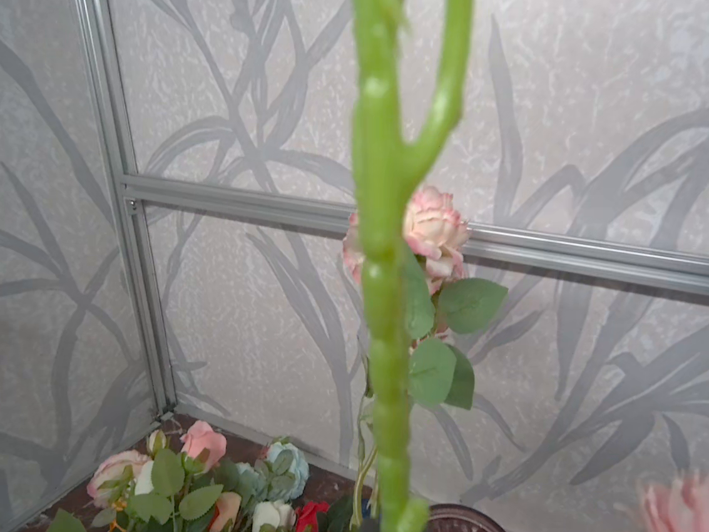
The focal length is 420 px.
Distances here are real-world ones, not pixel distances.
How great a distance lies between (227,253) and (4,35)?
361 millimetres

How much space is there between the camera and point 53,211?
0.659 m

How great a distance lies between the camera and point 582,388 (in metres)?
0.483

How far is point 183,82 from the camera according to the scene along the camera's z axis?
638 millimetres

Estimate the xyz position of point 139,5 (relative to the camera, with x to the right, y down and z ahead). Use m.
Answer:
(-0.292, -0.334, 0.636)

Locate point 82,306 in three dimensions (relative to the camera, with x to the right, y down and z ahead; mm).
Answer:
(-430, 64, 712)

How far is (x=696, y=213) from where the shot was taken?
0.388 metres

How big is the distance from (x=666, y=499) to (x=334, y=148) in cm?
50.0

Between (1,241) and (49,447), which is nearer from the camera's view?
(1,241)

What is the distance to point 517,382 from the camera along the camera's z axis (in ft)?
1.704

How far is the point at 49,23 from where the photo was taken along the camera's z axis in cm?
62.8

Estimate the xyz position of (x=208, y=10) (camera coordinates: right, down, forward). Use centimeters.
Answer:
(-18.6, -30.7, 58.9)

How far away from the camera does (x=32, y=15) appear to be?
0.611 meters

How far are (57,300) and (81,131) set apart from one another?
239 mm

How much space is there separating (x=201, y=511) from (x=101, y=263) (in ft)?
1.423

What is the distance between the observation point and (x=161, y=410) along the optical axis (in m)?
0.842

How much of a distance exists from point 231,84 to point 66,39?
24.9cm

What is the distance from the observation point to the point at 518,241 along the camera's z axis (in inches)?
17.33

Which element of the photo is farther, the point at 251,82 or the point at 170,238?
the point at 170,238

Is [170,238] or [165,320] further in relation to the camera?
[165,320]

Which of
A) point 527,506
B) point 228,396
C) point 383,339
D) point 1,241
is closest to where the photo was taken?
point 383,339

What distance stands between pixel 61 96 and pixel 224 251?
0.293 m

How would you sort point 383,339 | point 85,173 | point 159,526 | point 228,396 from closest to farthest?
point 383,339
point 159,526
point 85,173
point 228,396
